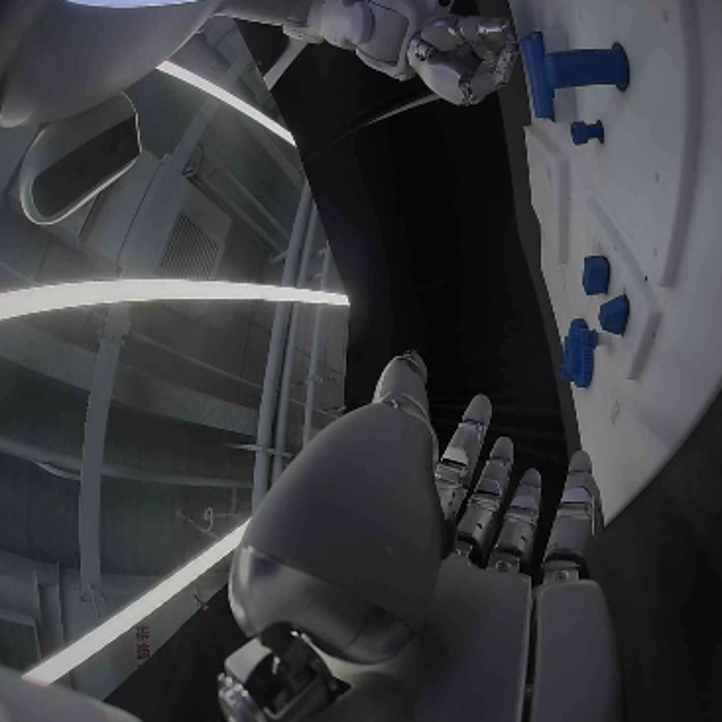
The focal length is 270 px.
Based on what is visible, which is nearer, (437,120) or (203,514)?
(437,120)

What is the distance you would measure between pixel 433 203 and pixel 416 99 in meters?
0.44

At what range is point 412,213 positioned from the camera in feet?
4.50

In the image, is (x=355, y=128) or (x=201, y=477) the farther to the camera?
(x=201, y=477)

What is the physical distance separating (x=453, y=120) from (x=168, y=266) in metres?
2.26

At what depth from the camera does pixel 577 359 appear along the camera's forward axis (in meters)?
0.21

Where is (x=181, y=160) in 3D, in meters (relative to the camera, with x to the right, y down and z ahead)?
(-1.723, -1.545, 1.991)

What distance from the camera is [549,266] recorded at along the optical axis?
0.33 m

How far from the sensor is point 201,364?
217.7 centimetres

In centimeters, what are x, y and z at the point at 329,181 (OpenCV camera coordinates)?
(-20.3, -87.0, 149.4)

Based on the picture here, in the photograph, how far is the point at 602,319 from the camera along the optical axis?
4.89 inches

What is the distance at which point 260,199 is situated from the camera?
274.5 cm

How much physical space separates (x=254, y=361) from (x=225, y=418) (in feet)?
2.00

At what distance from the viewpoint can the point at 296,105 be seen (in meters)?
1.29

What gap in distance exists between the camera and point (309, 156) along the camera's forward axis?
4.737ft

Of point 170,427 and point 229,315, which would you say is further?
point 229,315

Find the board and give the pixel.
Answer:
(701, 211)

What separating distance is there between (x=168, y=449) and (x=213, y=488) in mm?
522
